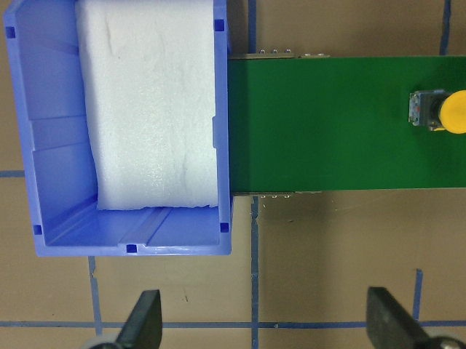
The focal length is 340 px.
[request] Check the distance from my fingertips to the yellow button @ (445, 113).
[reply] roughly 10.4 in
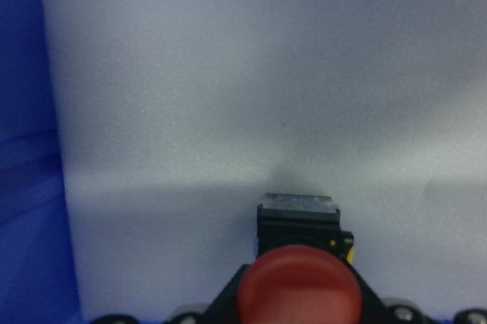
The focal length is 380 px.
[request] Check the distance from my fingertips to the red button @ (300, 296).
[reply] roughly 1.5 in
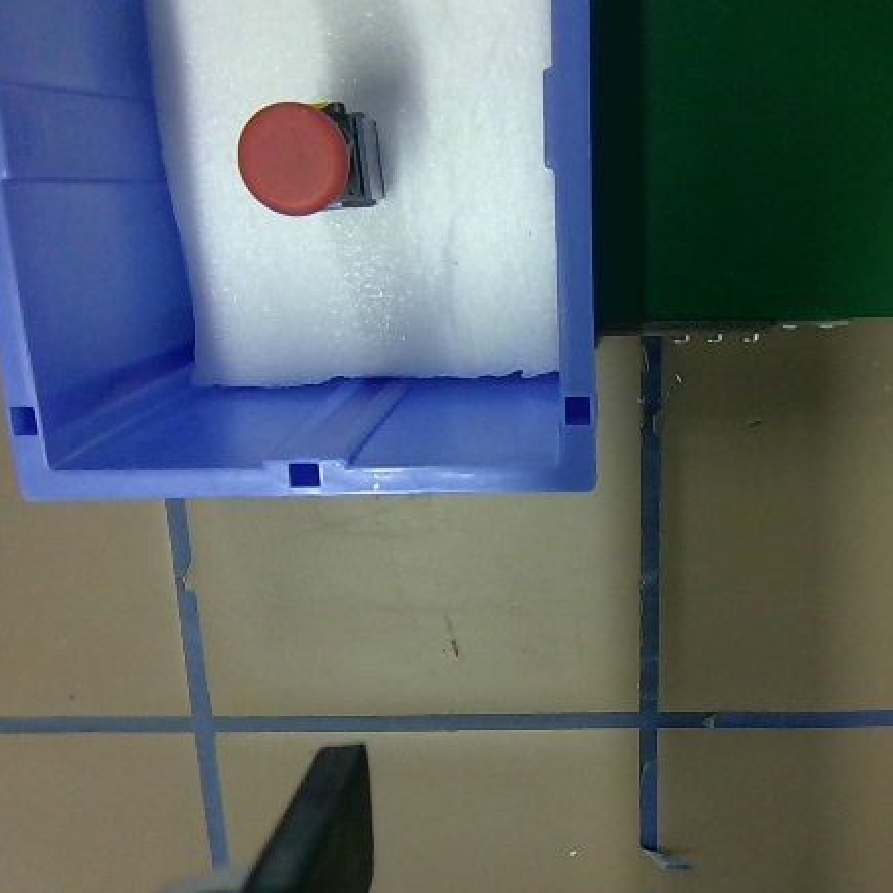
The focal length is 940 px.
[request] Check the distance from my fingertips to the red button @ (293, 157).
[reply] roughly 9.8 in
